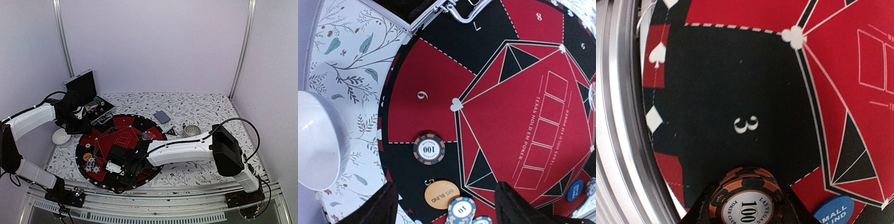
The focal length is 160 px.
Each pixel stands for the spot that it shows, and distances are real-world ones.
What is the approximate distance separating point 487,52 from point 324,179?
0.858 feet

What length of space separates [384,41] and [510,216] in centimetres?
22.5

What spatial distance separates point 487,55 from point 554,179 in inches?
9.08

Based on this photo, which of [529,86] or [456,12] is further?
[529,86]

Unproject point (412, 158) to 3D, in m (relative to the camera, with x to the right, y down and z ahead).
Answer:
(-0.044, 0.062, 0.196)

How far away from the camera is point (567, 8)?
19.8cm

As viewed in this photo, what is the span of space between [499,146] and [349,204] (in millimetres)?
254

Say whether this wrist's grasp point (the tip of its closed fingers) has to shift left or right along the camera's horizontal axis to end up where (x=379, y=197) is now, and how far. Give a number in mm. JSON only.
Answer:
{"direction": "left", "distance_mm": 35}

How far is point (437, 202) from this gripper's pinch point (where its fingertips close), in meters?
0.128

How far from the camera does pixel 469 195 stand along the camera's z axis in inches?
7.97

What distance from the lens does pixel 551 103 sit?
0.203 metres

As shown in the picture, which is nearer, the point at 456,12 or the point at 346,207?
the point at 456,12

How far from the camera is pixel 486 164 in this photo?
201 millimetres

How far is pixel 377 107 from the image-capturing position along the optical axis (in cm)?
19.3

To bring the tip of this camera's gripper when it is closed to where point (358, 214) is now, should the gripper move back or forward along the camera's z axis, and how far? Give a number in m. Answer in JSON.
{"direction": "back", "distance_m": 0.040}

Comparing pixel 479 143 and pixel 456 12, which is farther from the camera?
pixel 479 143

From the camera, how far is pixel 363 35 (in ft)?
0.611

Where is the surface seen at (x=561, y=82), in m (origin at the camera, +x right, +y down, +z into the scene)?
(0.182, -0.043, 0.202)

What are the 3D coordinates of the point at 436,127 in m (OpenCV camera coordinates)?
(-0.011, 0.022, 0.196)

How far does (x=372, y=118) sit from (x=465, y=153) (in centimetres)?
13.1

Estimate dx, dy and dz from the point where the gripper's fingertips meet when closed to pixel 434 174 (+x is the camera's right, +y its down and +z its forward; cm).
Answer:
(-1.4, 3.4, 10.5)

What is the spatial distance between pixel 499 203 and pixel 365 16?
0.872 feet

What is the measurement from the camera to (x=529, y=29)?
196 millimetres

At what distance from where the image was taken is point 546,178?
0.685ft

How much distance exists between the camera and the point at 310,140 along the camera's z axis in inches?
6.32
